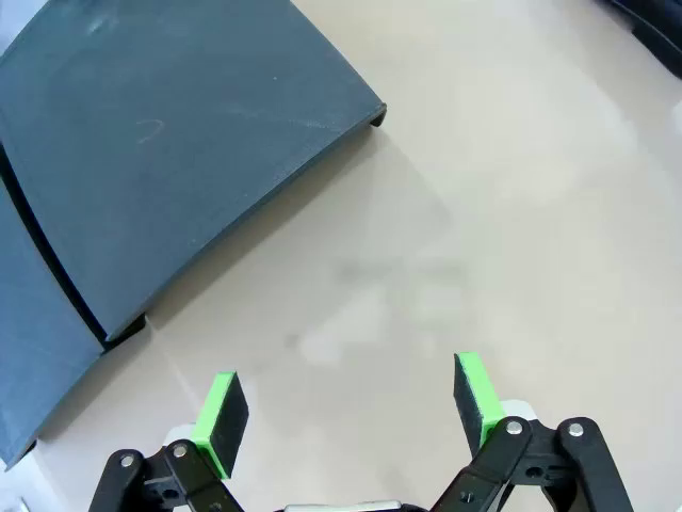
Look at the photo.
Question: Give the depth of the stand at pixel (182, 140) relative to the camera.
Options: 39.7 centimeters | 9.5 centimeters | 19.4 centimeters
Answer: 19.4 centimeters

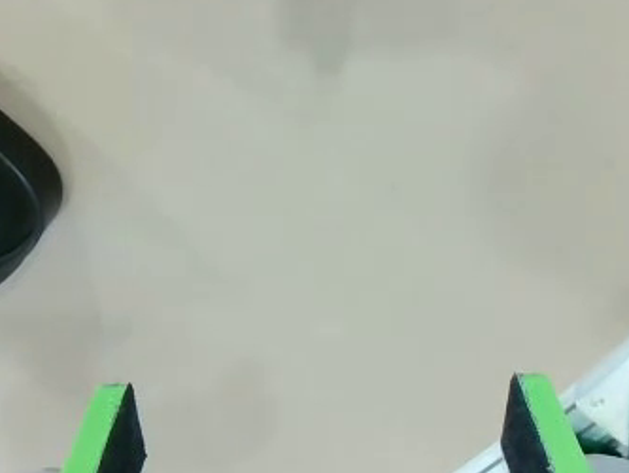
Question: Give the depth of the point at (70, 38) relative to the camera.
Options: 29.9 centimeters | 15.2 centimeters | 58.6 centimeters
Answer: 29.9 centimeters

